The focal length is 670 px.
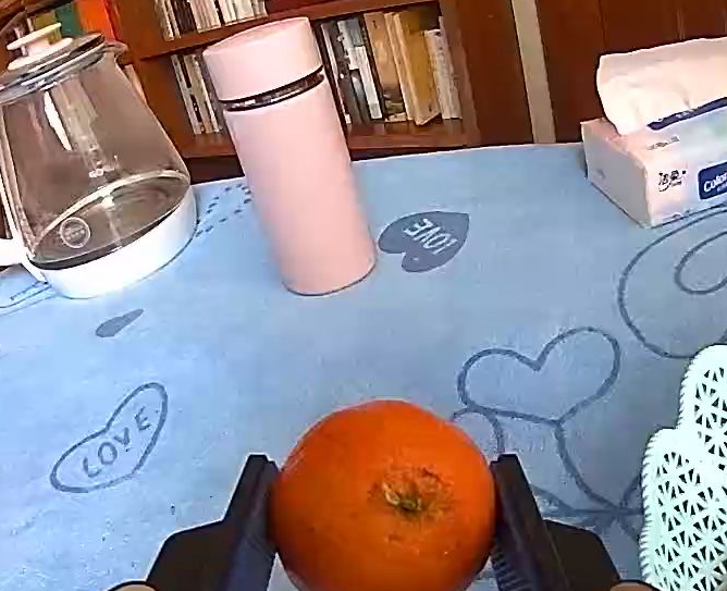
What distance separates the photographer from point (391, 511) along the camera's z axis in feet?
0.320

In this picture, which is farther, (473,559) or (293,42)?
(293,42)

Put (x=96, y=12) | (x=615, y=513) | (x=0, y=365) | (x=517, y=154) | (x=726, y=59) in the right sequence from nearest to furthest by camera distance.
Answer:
(x=615, y=513)
(x=726, y=59)
(x=0, y=365)
(x=517, y=154)
(x=96, y=12)

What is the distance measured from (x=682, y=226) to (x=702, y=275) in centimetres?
5.7

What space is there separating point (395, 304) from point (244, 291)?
0.114 metres

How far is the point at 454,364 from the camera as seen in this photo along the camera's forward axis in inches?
12.81

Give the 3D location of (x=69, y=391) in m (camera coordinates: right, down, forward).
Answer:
(-0.183, 0.059, 0.384)

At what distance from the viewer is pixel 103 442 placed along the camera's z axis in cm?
33.7

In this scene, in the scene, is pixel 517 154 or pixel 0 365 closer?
pixel 0 365

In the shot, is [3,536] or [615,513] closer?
[615,513]

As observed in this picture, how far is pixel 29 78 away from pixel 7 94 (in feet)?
0.082

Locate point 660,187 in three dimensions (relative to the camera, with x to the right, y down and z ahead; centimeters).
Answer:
(17.9, -6.6, 37.3)

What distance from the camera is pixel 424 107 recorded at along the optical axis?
119.0cm

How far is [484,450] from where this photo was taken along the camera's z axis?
0.896 feet

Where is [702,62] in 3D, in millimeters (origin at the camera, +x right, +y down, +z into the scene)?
(225, -156, 386)

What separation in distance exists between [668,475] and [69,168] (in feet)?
1.503

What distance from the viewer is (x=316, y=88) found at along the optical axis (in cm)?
36.8

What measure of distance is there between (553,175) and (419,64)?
744mm

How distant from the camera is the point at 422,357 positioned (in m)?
0.338

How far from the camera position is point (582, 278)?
358mm

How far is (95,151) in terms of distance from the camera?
1.566 ft

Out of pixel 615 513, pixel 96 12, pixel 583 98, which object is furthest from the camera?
pixel 96 12

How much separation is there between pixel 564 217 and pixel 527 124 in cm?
92.2
